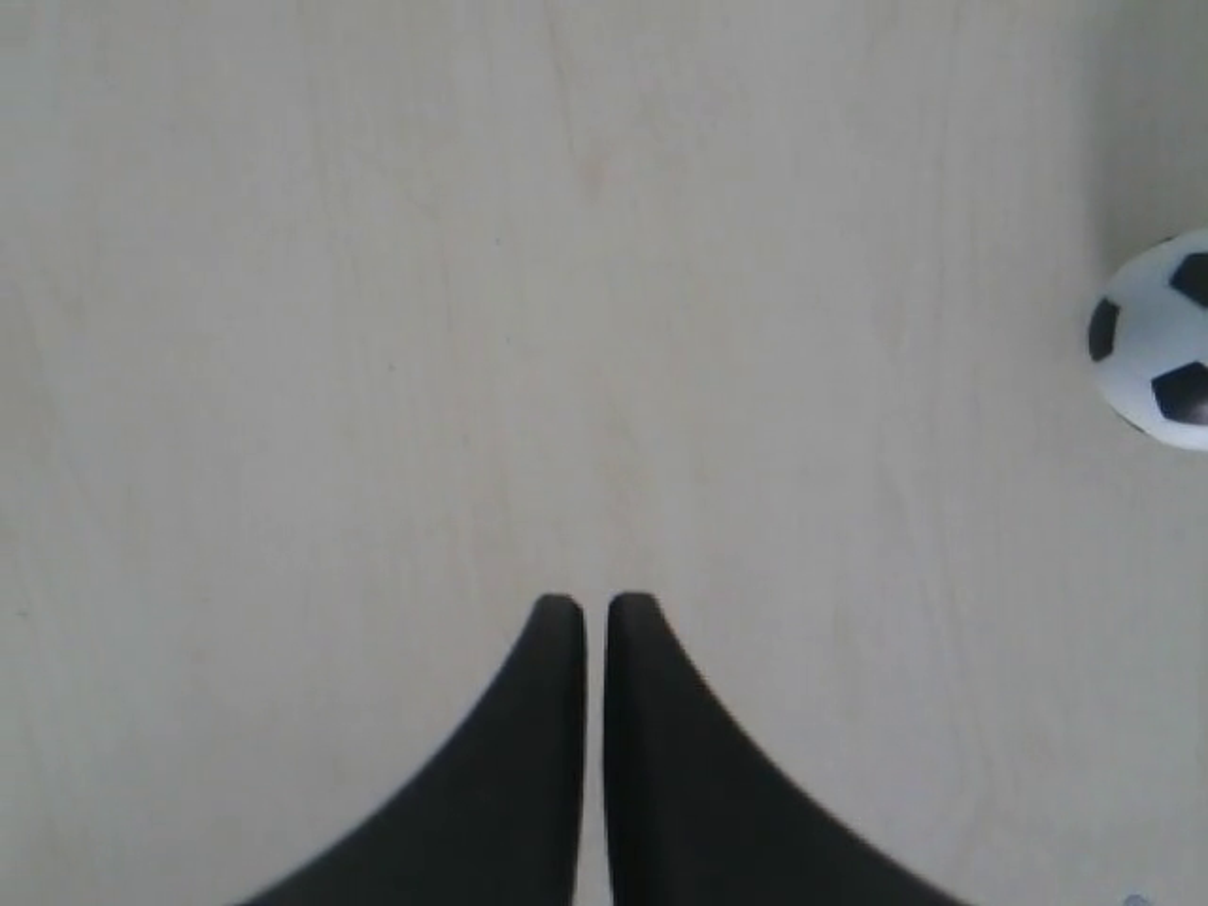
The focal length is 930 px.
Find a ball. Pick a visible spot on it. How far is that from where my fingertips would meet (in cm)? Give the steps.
Where the fingertips would meet: at (596, 660), depth: about 12.0 cm
Ball: at (1156, 340), depth: about 14.5 cm
Ahead = object depth - fingertip depth = 14.5 - 12.0 = 2.5 cm
Right of the fingertips: about 8.6 cm
Down from the fingertips: about -4.3 cm
Distance = sqrt(ahead^2 + right^2 + down^2) = sqrt(2.5^2 + 8.6^2 + (-4.3)^2) = 9.9 cm
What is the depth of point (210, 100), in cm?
20.4
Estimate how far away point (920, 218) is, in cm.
17.6
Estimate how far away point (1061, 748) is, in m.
0.186
